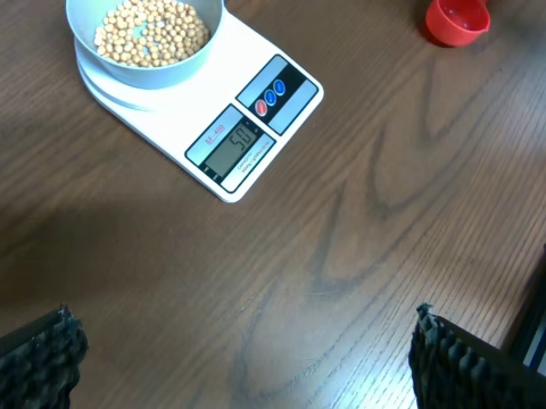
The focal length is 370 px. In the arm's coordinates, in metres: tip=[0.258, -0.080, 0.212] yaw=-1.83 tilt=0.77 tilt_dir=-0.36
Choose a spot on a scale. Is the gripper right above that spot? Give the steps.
Scale: at (248, 125)
Spot straight below the gripper: (223, 326)
Gap right in the picture ~ 0.017 m
Gap up in the picture ~ 0.176 m
Picture right, in the arm's axes = (cos(yaw), sin(yaw)) = (cos(-1.83), sin(-1.83)) = (-0.256, -0.967)
Picture up, in the arm's axes = (-sin(yaw), cos(yaw)) = (0.967, -0.256)
Move = gap right * picture right + gap up * picture up = 0.017 * (-0.256, -0.967) + 0.176 * (0.967, -0.256) = (0.166, -0.061) m
Goal = tip + move = (0.258, -0.080) + (0.166, -0.061) = (0.424, -0.141) m
Length of the move = sqrt(0.166**2 + (-0.061)**2) = 0.177 m
Lined up (within 0.02 m)? 0.177 >= 0.02, so no
